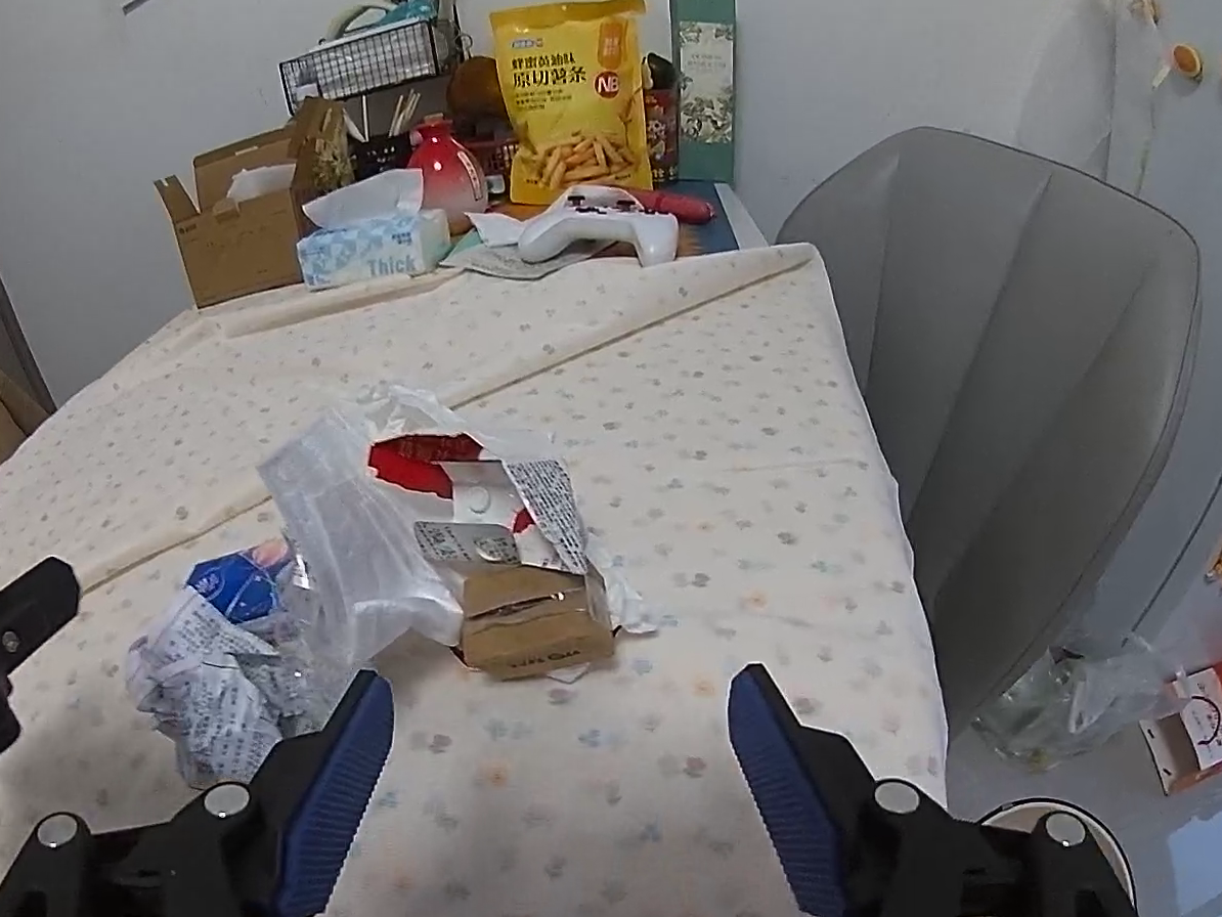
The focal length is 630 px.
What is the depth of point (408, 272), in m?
0.571
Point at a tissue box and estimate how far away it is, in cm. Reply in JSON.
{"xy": [406, 242], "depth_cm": 55.3}
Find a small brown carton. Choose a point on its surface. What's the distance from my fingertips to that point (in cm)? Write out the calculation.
Where the fingertips would meet: at (562, 685), depth ≈ 12.9 cm
Small brown carton: at (532, 620), depth ≈ 20.8 cm
Forward = object depth - fingertip depth = 20.8 - 12.9 = 7.9 cm
Right of the fingertips ≈ -0.9 cm
Down from the fingertips ≈ 0.0 cm
Total distance = √(forward² + right² + down²) = √(7.9² + (-0.9)² + 0.0²) = 8.0 cm
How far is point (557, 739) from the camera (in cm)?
21.5
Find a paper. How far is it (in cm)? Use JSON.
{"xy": [395, 190], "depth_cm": 55.8}
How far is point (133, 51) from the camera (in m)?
0.799
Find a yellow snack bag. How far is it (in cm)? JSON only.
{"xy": [566, 61], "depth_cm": 65.3}
